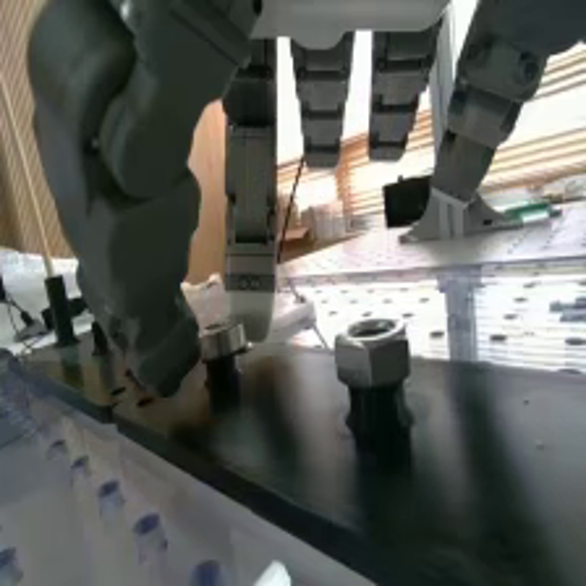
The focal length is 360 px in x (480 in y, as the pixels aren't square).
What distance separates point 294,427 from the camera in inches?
3.92

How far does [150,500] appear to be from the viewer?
0.097 meters

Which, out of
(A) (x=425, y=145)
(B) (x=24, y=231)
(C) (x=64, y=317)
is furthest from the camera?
(A) (x=425, y=145)

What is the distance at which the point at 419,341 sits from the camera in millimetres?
155

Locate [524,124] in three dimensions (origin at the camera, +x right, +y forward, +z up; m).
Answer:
(1.362, 2.125, 0.755)

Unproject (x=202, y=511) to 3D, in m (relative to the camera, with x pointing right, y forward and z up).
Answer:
(-0.023, 0.089, -0.041)

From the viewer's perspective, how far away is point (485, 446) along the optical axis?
7.7 cm

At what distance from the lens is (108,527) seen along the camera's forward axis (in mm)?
91

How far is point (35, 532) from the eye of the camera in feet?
0.312

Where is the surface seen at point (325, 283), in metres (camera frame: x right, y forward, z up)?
(0.027, 0.330, 0.005)

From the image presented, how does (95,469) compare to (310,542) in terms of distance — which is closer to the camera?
(310,542)

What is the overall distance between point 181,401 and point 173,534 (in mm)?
51

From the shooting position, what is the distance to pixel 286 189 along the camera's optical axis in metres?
3.560

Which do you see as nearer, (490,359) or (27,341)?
(490,359)

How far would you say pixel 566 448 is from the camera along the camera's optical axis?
0.233 feet

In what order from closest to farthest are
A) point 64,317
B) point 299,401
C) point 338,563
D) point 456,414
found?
point 338,563 → point 456,414 → point 299,401 → point 64,317

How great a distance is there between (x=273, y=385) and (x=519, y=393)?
75 millimetres

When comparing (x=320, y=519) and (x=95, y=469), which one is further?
(x=95, y=469)

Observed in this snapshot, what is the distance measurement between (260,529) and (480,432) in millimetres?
52

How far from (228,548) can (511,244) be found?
0.333 meters

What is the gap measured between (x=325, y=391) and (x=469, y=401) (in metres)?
0.043

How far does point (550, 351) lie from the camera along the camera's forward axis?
12.4 centimetres

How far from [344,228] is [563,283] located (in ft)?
9.602
